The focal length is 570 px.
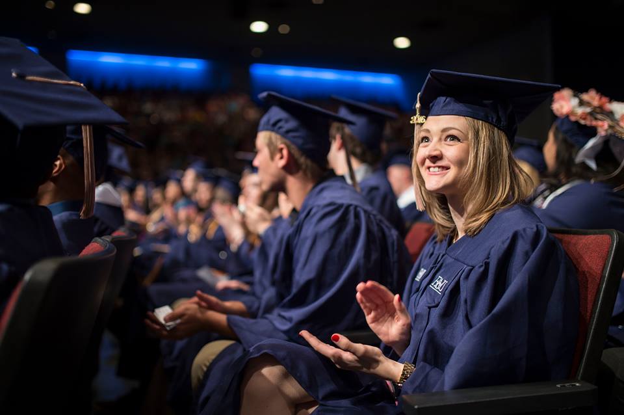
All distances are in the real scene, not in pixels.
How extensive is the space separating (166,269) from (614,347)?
434 cm

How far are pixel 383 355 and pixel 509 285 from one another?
43cm

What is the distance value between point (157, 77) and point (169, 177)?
250 cm

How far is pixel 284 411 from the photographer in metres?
1.97

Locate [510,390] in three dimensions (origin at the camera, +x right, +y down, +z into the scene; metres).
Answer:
(0.50, 0.46, 1.42)

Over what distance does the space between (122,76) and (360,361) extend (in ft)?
32.1

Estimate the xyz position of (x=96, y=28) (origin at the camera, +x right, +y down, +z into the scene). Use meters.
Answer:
(-3.37, -2.80, 8.86)

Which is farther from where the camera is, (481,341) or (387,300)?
(387,300)

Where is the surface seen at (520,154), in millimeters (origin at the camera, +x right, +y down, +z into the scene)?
(1630, -414, 4426)

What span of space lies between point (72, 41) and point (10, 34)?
1269 millimetres

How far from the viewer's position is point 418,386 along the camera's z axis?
158 cm

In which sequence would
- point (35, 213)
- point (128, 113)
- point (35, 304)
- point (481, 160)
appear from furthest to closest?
point (128, 113) → point (481, 160) → point (35, 213) → point (35, 304)

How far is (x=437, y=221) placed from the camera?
6.73 ft

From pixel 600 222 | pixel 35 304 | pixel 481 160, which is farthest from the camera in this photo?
pixel 600 222

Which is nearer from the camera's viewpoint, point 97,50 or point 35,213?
point 35,213

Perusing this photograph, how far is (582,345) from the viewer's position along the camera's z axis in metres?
1.56

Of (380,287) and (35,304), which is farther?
(380,287)

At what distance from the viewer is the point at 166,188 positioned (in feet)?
28.8

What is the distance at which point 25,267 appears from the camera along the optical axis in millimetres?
1260

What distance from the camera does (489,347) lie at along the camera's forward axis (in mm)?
1479

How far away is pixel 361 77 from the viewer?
38.4 ft

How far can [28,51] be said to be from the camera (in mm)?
1489

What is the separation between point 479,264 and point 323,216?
1.00m
